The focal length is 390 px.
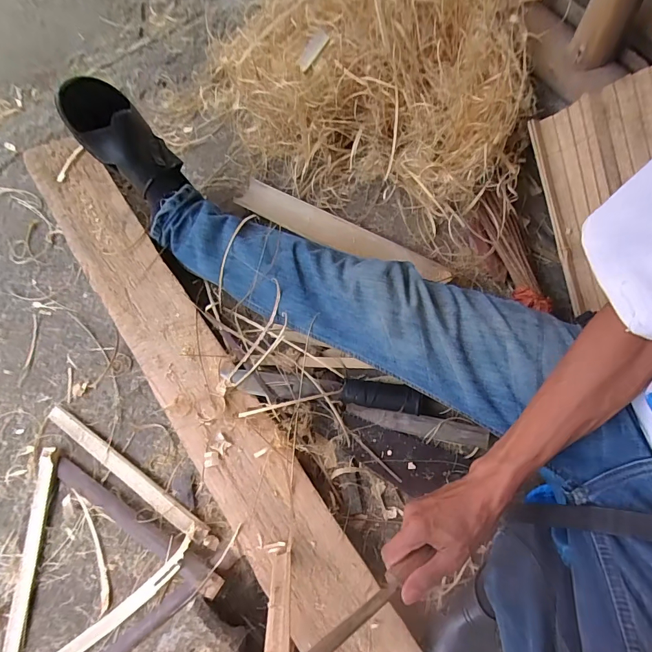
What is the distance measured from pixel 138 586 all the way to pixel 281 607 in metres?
0.286

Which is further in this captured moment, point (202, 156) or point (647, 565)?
point (202, 156)

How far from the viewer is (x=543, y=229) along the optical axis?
74.1 cm

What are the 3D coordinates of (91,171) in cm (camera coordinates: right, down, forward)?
(-43.7, -28.9, 82.5)

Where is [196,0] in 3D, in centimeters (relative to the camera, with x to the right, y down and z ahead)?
(-32.3, -83.6, 112.9)

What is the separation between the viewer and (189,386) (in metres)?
0.645

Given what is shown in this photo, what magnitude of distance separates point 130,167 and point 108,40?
0.679m

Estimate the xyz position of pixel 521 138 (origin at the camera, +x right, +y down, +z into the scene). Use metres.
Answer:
(0.362, -0.341, 0.712)

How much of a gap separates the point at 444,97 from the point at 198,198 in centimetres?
45.3

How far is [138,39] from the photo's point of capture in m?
1.104

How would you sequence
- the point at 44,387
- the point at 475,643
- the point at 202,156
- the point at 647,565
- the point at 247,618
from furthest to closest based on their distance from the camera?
the point at 202,156
the point at 44,387
the point at 247,618
the point at 475,643
the point at 647,565

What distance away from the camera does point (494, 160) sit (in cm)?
68.1

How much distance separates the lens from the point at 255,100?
2.611 feet

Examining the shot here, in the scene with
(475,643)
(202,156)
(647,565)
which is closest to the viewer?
(647,565)

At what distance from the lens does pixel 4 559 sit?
0.623 m

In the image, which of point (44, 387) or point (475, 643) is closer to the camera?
point (475, 643)

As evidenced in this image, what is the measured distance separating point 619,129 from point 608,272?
0.374 m

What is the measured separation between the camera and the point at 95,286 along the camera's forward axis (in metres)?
0.724

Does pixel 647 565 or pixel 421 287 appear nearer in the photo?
pixel 647 565

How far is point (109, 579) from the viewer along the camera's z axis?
595mm

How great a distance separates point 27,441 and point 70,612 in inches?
10.80

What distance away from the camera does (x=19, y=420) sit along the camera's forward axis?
706 millimetres

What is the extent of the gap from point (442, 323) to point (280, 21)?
705 millimetres
